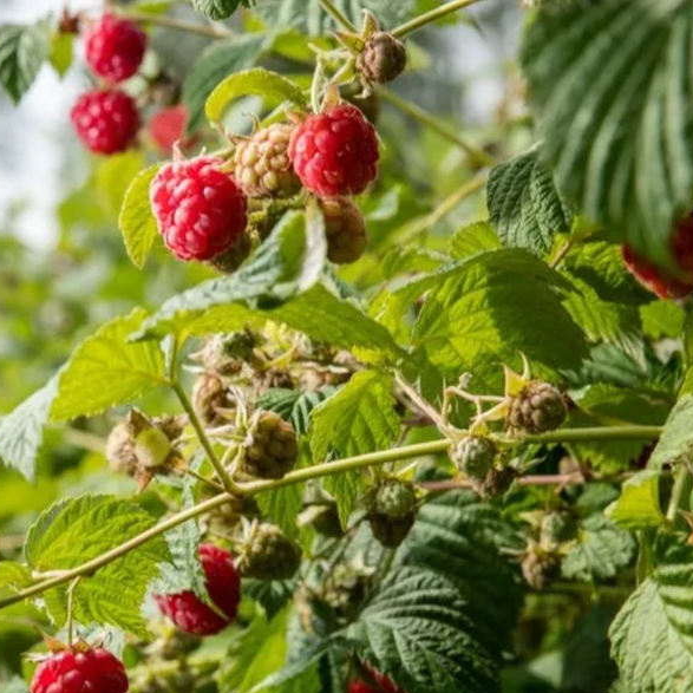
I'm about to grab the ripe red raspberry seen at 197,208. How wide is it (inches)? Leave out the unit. 0.7
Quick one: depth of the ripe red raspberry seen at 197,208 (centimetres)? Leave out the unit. 42.7
